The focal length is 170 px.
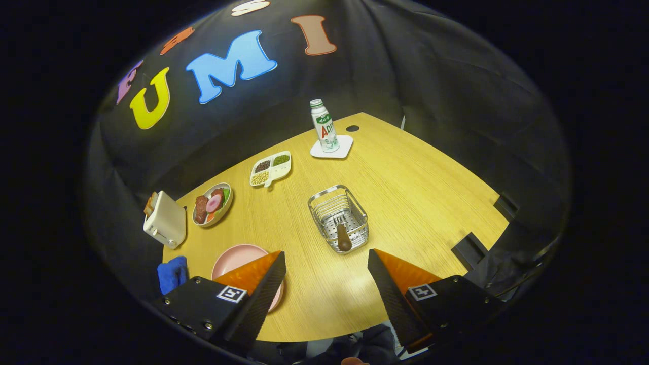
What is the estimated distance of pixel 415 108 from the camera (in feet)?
1.845

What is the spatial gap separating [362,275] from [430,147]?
443mm

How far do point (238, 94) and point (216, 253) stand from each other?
63.1cm

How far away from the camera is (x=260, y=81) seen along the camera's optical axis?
46.7 centimetres

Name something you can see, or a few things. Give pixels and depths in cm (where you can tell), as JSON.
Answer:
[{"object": "wire cutlery holder", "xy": [338, 217]}, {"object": "wooden table", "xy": [416, 192], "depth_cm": 33.3}, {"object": "pink plate", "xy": [238, 257], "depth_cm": 30.3}, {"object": "brown handle", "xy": [344, 237]}]

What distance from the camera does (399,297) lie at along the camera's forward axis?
2.72 inches

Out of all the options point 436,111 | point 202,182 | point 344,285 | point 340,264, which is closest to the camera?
point 344,285

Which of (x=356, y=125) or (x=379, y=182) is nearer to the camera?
(x=379, y=182)

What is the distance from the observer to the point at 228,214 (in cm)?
43.3

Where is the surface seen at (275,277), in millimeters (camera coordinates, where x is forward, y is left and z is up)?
(107, 41, -77)

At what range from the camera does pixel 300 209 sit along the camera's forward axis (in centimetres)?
38.3

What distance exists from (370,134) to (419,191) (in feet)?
1.039

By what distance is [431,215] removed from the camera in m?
0.285

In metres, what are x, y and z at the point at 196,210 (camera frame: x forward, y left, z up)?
(0.441, 0.460, -0.085)

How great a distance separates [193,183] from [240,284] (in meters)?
0.845

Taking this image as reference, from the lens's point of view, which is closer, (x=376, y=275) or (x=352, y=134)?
(x=376, y=275)

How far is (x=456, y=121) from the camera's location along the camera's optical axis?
16.52 inches

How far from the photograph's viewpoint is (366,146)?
495 mm
